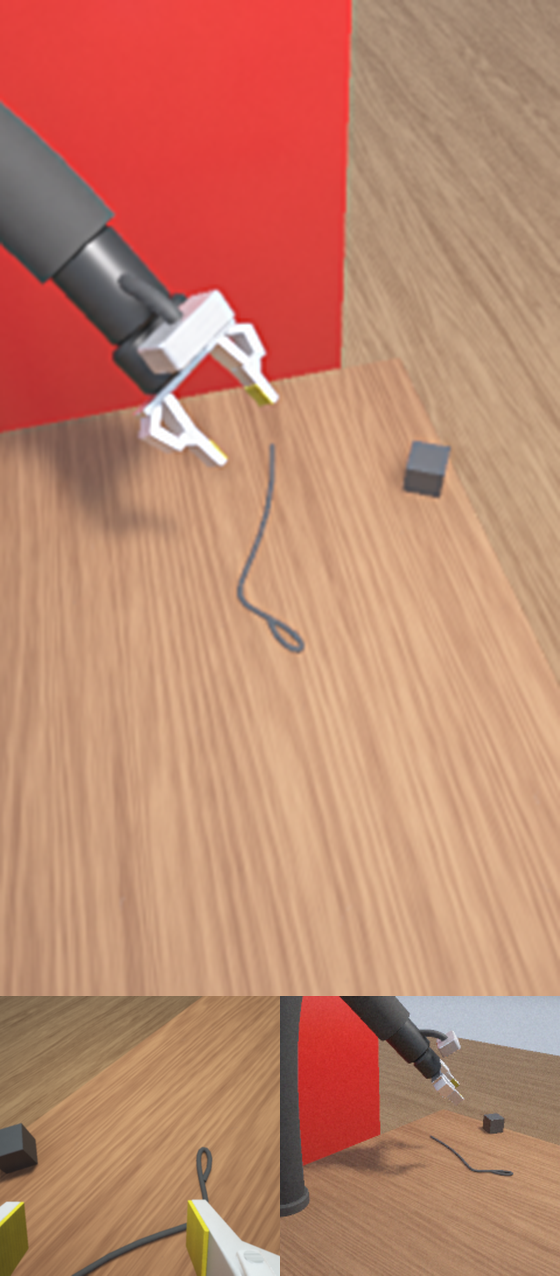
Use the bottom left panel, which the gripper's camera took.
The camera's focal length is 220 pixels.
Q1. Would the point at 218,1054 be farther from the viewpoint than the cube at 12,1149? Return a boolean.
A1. true

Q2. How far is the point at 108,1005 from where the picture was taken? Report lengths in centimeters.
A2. about 207.5 cm

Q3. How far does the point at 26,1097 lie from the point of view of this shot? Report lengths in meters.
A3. about 1.480 m

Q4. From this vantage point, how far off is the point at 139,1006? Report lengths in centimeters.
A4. about 202.9 cm

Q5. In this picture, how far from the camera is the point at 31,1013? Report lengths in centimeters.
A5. about 207.9 cm

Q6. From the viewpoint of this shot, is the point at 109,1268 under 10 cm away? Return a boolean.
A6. false

